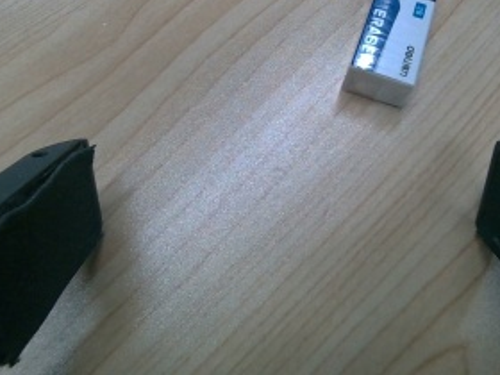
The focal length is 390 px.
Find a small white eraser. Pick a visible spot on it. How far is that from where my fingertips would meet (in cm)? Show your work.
Where the fingertips would meet: at (299, 167), depth ~ 11.2 cm
Small white eraser: at (383, 70), depth ~ 10.0 cm
Ahead = object depth - fingertip depth = 10.0 - 11.2 = -1.2 cm
Right of the fingertips ~ 2.1 cm
Down from the fingertips ~ -2.5 cm
Total distance = sqrt(ahead**2 + right**2 + down**2) = sqrt((-1.2)**2 + 2.1**2 + (-2.5)**2) = 3.5 cm
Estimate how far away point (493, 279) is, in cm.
9.2
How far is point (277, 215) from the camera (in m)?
0.097
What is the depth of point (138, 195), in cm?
9.9
